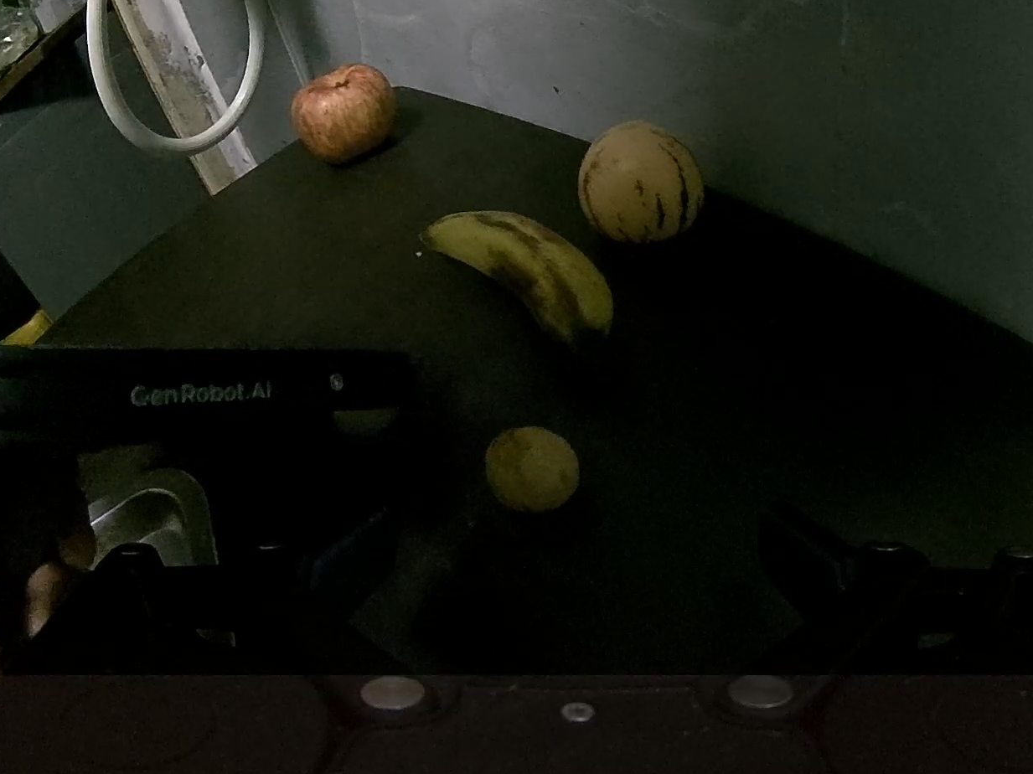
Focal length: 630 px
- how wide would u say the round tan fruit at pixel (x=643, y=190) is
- 51 millimetres
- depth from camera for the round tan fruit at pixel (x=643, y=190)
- 241 millimetres
